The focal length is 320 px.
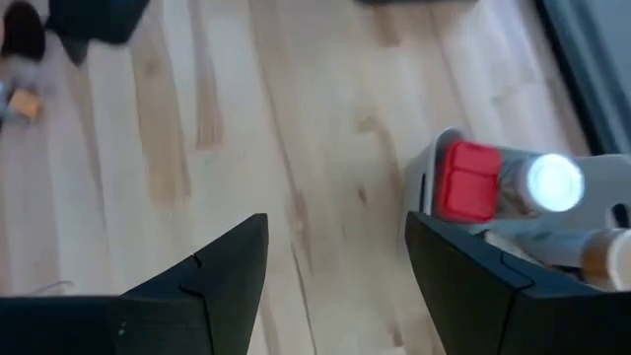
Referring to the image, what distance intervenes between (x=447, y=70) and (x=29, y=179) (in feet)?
1.529

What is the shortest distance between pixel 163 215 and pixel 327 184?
17.0 centimetres

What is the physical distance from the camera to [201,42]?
36.1 centimetres

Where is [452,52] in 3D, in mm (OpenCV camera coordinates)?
(167, -148, 385)

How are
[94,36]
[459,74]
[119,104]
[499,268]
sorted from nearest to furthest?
[499,268], [94,36], [119,104], [459,74]

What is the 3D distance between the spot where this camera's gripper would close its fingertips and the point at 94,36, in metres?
0.199

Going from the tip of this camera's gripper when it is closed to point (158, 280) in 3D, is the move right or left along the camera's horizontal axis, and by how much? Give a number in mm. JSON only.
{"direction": "left", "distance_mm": 41}

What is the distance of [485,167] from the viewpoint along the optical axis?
267 mm

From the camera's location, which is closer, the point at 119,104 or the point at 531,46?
the point at 119,104

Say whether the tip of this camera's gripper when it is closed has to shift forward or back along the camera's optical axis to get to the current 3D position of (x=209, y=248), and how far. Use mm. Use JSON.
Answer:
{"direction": "back", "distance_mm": 32}

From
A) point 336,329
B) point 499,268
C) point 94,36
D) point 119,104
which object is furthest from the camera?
point 119,104

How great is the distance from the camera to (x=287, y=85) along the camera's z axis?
359 mm

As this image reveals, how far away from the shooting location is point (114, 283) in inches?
12.06

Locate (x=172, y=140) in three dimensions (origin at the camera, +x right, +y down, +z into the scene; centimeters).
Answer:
(-14.9, -3.7, 33.7)

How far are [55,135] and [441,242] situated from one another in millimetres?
392

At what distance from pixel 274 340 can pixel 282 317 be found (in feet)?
0.075

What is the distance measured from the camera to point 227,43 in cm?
36.3

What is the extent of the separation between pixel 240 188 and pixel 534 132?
34.4 cm

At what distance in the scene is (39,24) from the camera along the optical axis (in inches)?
13.02

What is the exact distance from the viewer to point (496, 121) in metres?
0.372

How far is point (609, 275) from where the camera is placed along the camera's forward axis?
23.0 centimetres

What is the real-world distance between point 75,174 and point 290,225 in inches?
8.83

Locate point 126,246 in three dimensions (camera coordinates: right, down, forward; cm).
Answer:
(-18.4, 6.9, 31.4)

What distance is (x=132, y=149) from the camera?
33.2 cm

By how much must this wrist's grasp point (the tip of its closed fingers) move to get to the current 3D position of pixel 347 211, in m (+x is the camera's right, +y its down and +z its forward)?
(0.025, 0.019, 0.229)

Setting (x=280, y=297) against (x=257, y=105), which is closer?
(x=280, y=297)

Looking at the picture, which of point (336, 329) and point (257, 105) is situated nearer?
point (336, 329)
